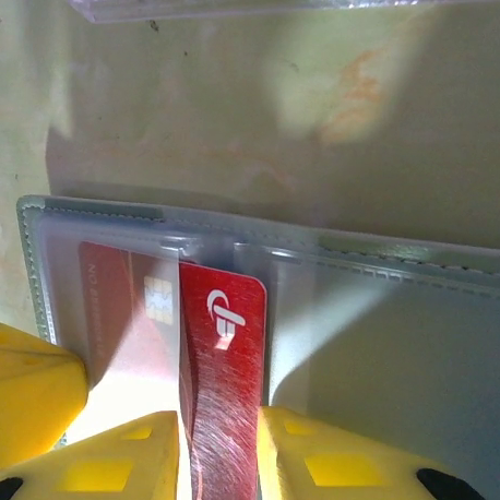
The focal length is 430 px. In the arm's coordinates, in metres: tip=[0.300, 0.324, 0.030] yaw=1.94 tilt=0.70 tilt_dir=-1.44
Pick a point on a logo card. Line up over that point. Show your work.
Logo card: pixel (224, 349)
Where the gripper would land: (233, 416)
Gap right in the picture ≈ -0.002 m
Gap up in the picture ≈ 0.017 m
Picture right, in the arm's axes = (cos(yaw), sin(yaw)) = (cos(1.94), sin(1.94)) = (-0.361, 0.933)
Picture up, in the arm's axes = (-sin(yaw), cos(yaw)) = (-0.933, -0.361)
Move = gap right × picture right + gap up × picture up = -0.002 × (-0.361, 0.933) + 0.017 × (-0.933, -0.361) = (-0.015, -0.008) m
Goal = tip + move = (0.300, 0.324) + (-0.015, -0.008) = (0.285, 0.316) m
Length of the move = √((-0.015)² + (-0.008)²) = 0.017 m
Lined up already (within 0.02 m)? 0.017 < 0.02, so yes
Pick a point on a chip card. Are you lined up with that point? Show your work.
Chip card: pixel (120, 311)
Where the gripper would land: (233, 416)
Gap right in the picture ≈ -0.033 m
Gap up in the picture ≈ 0.019 m
Picture right, in the arm's axes = (cos(yaw), sin(yaw)) = (cos(1.94), sin(1.94)) = (-0.361, 0.933)
Picture up, in the arm's axes = (-sin(yaw), cos(yaw)) = (-0.933, -0.361)
Move = gap right × picture right + gap up × picture up = -0.033 × (-0.361, 0.933) + 0.019 × (-0.933, -0.361) = (-0.006, -0.038) m
Goal = tip + move = (0.300, 0.324) + (-0.006, -0.038) = (0.294, 0.286) m
Length of the move = √((-0.006)² + (-0.038)²) = 0.038 m
Lined up (within 0.02 m)? 0.038 ≥ 0.02, so no
